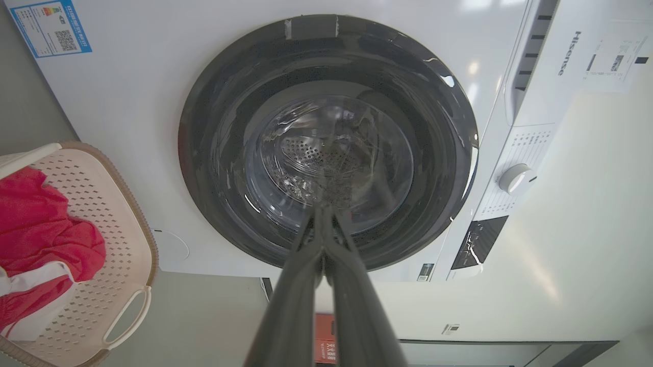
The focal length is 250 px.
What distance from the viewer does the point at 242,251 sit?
1.802 ft

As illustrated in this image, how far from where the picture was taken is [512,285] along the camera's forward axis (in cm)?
67.2

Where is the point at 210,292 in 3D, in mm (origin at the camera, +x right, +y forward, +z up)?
(-404, 888, -418)

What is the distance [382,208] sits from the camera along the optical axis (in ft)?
1.66

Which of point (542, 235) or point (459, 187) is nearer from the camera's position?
point (459, 187)

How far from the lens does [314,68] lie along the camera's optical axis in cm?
33.3

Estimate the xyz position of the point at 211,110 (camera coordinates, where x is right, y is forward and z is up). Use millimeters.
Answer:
(-170, 378, 100)

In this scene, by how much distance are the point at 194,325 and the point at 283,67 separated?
86.6 cm

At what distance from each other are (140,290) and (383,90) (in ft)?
1.79

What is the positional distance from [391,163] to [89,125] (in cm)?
55.3

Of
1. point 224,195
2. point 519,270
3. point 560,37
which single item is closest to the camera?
point 560,37

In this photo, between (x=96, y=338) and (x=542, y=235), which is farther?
(x=542, y=235)

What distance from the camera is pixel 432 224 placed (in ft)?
1.50

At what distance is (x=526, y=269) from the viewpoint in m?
0.62

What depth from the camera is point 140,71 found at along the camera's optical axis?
1.242 feet

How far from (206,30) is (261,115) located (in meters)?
0.14

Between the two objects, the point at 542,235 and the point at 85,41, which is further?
the point at 542,235

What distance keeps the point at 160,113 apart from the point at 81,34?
15.2 cm

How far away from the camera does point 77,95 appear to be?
1.346ft

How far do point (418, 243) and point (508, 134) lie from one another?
24.8cm

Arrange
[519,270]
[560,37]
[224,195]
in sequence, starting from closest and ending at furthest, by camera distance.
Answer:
1. [560,37]
2. [224,195]
3. [519,270]

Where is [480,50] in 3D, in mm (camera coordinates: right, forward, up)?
(207, 324, 167)

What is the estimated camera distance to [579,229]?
52.4cm
